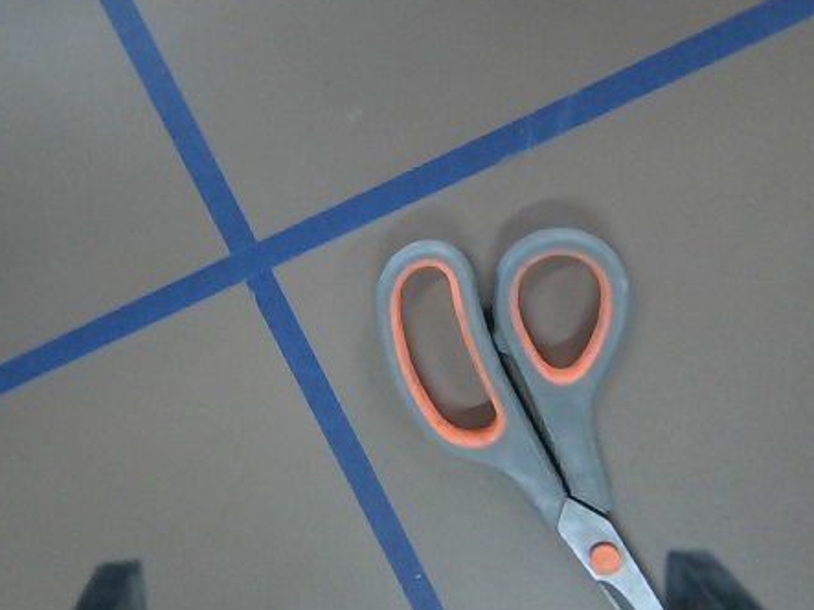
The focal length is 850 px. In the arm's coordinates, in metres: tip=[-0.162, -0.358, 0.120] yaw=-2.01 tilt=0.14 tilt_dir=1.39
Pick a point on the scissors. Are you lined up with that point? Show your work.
Scissors: at (539, 438)
Going straight down, the gripper lands at: (426, 393)
Offset right in the image ≈ 0.036 m
Offset up in the image ≈ -0.016 m
Image right, in the arm's axes = (cos(yaw), sin(yaw)) = (cos(-2.01), sin(-2.01)) = (-0.425, -0.905)
Image up, in the arm's axes = (-sin(yaw), cos(yaw)) = (0.905, -0.425)
Move = offset right × image right + offset up × image up = 0.036 × (-0.425, -0.905) + (-0.016) × (0.905, -0.425) = (-0.030, -0.026) m
New position = tip + move = (-0.162, -0.358) + (-0.030, -0.026) = (-0.192, -0.384) m
Distance to move = √((-0.030)² + (-0.026)²) = 0.040 m
Lined up (within 0.02 m)? 0.040 ≥ 0.02, so no
